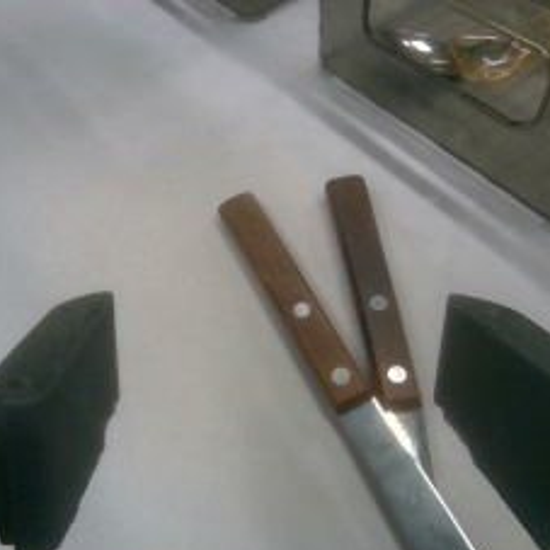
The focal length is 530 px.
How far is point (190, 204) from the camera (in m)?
0.229
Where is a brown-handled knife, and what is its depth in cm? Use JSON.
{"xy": [417, 512], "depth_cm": 14.9}
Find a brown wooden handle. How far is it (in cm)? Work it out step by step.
Pixel: (304, 316)
Edges: (277, 311), (311, 291)
Size in the image = √((311 - 277)² + (311 - 291)²) = 39 px
True size ≈ 1.4 cm
Distance = focal length · true size / size in the image = 530 · 1.4 / 39 = 19.0 cm
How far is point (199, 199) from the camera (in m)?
0.230
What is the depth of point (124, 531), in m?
0.163
